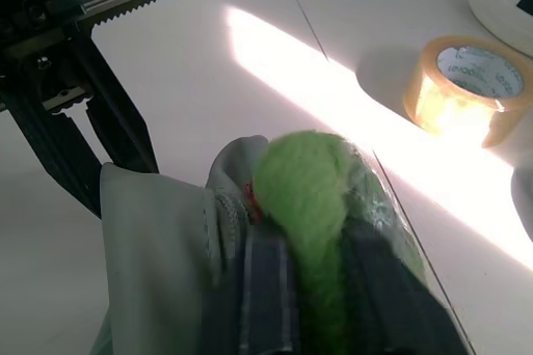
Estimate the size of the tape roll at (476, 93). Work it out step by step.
Real size ≈ 9.4 cm
Endpoints: (417, 68), (524, 113)
Apparent size = √((524 - 417)² + (113 - 68)²) = 116 px
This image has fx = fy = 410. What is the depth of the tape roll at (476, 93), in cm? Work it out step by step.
Distance = focal length × real size / apparent size = 410 × 9.4 / 116 = 33.2 cm
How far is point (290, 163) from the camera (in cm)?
8.7
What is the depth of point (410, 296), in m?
0.064
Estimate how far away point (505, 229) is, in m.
0.306
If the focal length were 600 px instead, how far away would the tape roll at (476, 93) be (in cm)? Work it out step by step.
Distance = focal length × real size / apparent size = 600 × 9.4 / 116 = 48.6 cm
